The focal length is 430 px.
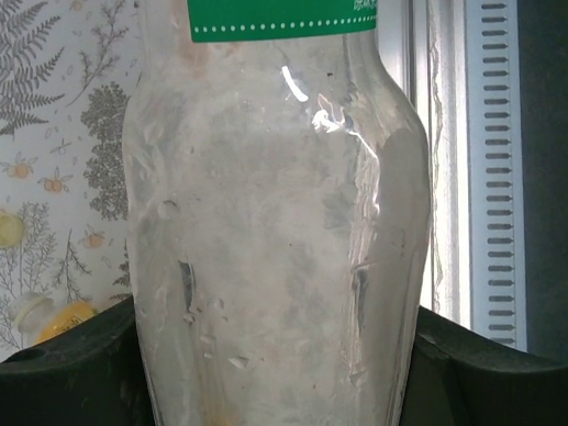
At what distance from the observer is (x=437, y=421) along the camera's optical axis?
0.072 meters

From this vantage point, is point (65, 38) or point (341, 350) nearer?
point (341, 350)

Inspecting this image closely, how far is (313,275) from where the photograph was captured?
0.071m

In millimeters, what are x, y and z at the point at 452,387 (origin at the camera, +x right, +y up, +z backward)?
(26, -27, -67)

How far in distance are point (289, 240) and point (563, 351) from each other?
351 millimetres

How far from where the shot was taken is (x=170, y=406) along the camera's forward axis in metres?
0.086

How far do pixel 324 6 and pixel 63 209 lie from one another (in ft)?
1.209

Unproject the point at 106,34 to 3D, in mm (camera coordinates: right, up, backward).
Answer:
(-158, 159, -378)

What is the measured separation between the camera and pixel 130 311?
0.095 metres

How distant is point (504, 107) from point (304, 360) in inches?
13.38

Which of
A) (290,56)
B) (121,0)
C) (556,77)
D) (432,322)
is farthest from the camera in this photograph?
(121,0)

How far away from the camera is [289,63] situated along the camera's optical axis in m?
0.063

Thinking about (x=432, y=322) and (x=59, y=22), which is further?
(x=59, y=22)

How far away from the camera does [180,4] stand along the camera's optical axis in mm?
63

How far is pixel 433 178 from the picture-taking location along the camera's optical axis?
34.7 centimetres

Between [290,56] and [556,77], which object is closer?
[290,56]

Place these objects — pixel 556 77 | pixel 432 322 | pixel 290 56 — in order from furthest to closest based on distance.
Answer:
pixel 556 77
pixel 432 322
pixel 290 56

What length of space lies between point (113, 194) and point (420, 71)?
0.277 metres

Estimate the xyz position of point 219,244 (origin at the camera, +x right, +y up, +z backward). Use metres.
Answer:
(-0.011, -0.005, -0.070)

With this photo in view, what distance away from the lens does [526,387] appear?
0.164ft

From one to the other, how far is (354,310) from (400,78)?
0.319 meters

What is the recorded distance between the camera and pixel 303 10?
61 mm
